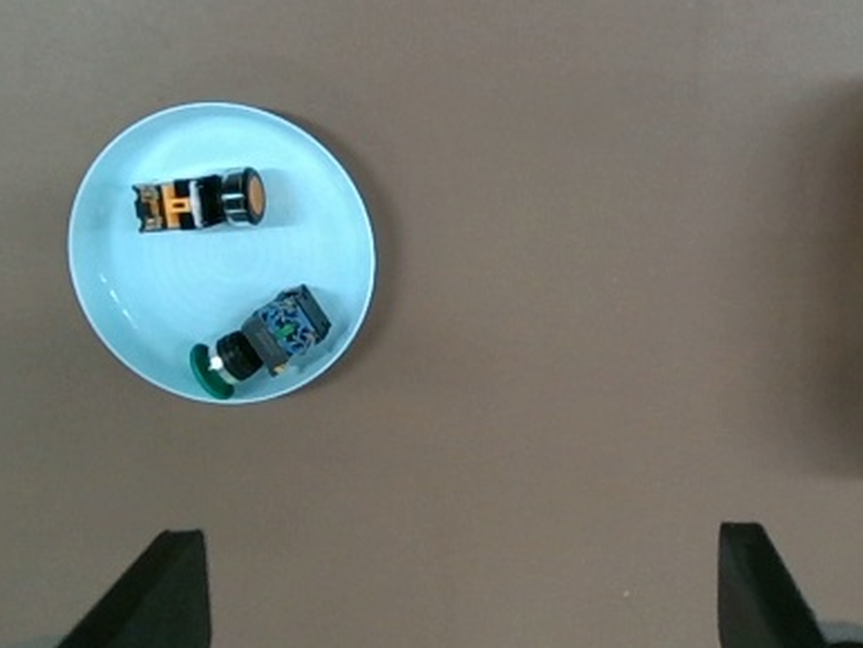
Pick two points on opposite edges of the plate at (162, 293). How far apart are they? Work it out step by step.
True span ≈ 18.4 cm
Opposite edges: (70, 253), (374, 253)
Apparent span = 374 - 70 = 304 px
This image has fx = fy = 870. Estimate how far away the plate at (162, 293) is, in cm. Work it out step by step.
Depth = focal length × true span / apparent span = 870 × 18.4 / 304 = 52.7 cm
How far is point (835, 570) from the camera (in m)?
0.563
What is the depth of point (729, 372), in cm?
54.2
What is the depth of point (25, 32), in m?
0.514
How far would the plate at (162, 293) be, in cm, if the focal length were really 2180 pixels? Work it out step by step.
Depth = focal length × true span / apparent span = 2180 × 18.4 / 304 = 131.9 cm
